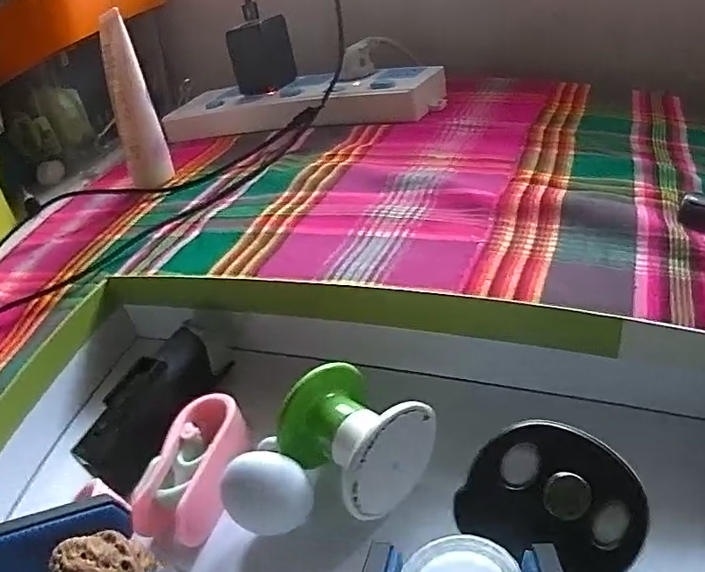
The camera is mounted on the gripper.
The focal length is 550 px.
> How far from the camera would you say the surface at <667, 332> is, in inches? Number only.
5.1
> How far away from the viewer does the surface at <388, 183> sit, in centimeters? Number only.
30.5
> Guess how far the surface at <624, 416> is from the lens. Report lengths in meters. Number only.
0.147
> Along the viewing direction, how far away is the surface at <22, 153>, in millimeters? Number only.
540
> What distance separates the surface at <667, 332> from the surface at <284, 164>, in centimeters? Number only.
28.9
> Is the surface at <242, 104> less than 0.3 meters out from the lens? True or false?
False.
